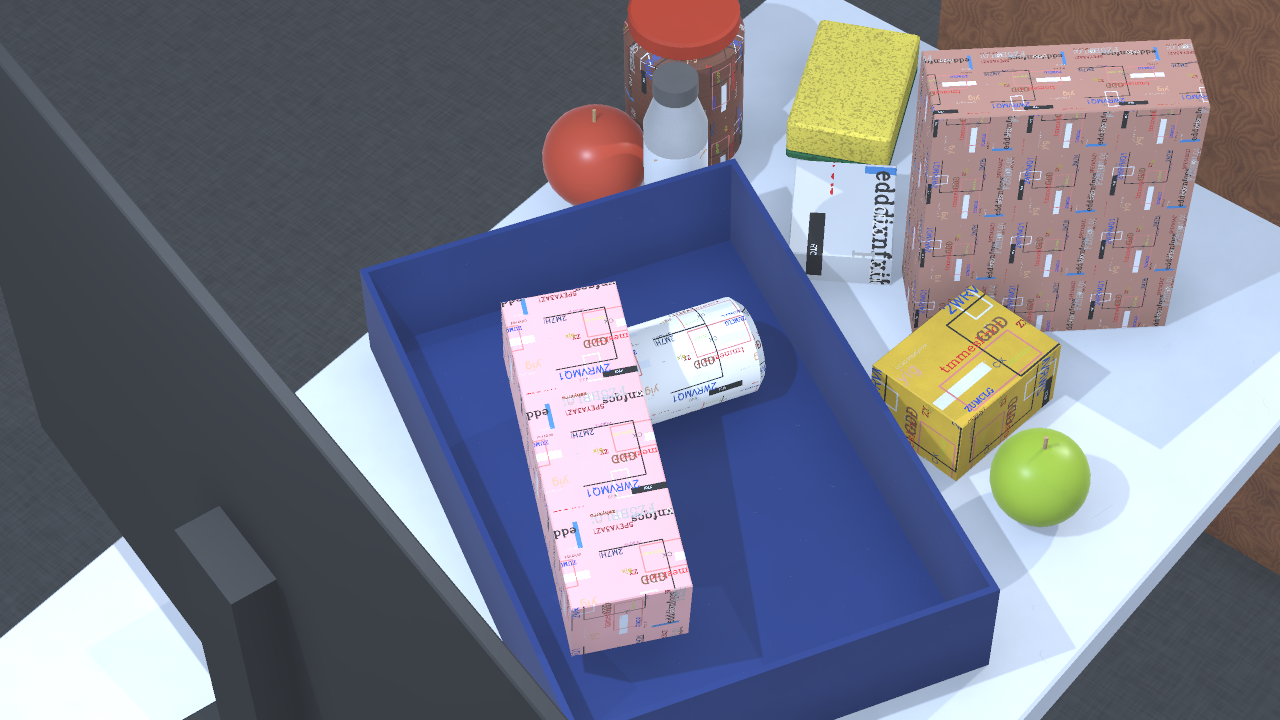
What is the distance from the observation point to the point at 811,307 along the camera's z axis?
1639 mm

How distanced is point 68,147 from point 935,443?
634mm

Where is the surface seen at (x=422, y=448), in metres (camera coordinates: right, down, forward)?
(-0.136, 0.055, 1.624)

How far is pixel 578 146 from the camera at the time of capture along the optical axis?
1.740m

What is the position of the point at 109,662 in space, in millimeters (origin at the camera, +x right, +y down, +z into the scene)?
(-316, 180, 1545)

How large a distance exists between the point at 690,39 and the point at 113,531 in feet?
3.122

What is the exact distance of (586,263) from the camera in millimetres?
1723

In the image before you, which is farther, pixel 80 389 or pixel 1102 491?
pixel 1102 491

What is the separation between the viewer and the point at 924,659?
4.929 ft

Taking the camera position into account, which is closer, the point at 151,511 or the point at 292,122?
the point at 151,511

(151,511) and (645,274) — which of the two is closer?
(151,511)

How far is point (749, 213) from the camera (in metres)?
1.704

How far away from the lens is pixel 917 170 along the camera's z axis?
5.390ft

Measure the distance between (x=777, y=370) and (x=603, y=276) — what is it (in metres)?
0.141

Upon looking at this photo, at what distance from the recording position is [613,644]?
4.966ft

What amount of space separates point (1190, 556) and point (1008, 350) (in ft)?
2.713

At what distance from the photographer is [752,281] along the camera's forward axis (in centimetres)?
173.7
